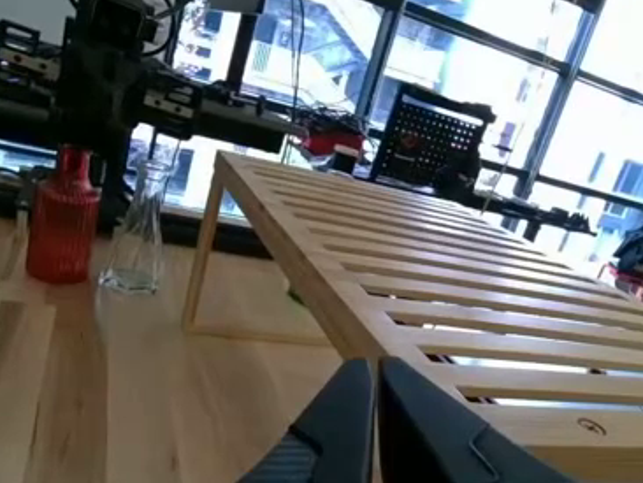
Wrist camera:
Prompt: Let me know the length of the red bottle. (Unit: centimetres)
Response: Roughly 12.9 cm.

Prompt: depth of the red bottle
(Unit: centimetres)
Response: 53.0 cm or so.

